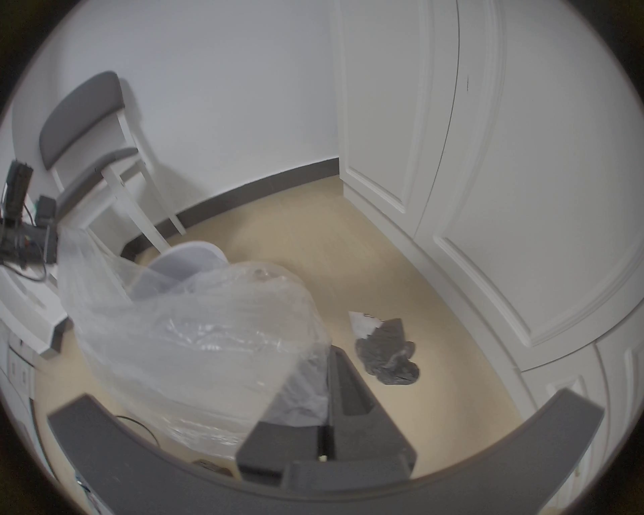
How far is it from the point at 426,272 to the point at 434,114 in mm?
367

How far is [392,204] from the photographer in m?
0.433

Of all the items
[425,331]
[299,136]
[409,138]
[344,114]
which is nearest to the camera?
[409,138]

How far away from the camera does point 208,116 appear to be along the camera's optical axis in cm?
44.3

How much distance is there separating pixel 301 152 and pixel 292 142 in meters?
0.065

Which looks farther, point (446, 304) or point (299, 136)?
point (299, 136)

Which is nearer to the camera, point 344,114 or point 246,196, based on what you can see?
point 344,114

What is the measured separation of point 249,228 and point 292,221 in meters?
0.174

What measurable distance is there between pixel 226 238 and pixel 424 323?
0.700 meters

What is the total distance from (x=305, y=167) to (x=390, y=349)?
0.804 meters

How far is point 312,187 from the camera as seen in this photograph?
799 millimetres

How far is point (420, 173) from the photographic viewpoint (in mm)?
308

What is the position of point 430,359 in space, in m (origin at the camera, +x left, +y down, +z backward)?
(-0.238, 0.223, -0.308)

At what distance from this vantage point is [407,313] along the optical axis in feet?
1.258

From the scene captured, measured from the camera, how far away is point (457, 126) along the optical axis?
189 mm

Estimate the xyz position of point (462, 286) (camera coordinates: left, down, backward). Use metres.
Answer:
(-0.296, 0.060, -0.304)

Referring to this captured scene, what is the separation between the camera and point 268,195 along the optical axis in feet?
2.565

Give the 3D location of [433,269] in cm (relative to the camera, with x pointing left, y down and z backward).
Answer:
(-28.1, 2.9, -39.0)

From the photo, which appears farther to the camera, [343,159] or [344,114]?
[343,159]

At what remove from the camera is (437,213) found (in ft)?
1.014

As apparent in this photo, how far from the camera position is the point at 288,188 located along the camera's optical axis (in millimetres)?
805

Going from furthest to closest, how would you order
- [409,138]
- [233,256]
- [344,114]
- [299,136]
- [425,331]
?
[299,136] → [233,256] → [344,114] → [425,331] → [409,138]

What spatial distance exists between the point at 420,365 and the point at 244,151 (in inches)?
35.42
